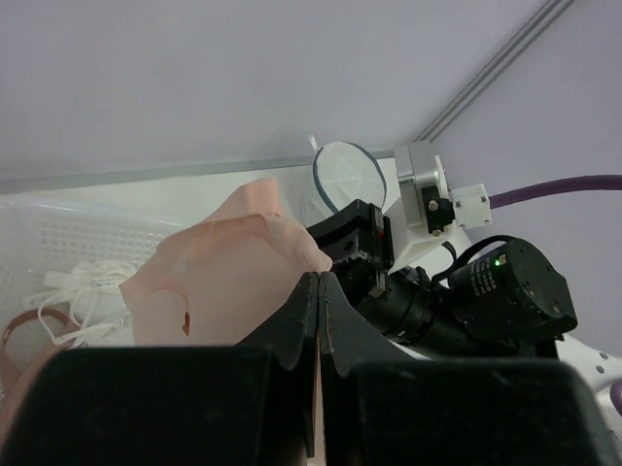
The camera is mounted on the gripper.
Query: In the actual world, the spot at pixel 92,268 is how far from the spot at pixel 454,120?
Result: It comes to 0.870m.
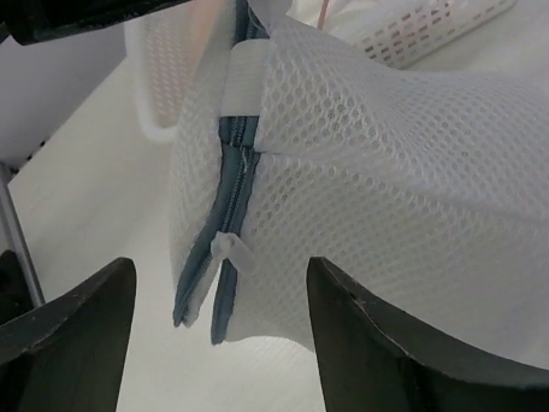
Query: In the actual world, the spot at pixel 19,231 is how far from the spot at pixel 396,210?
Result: It comes to 0.556m.
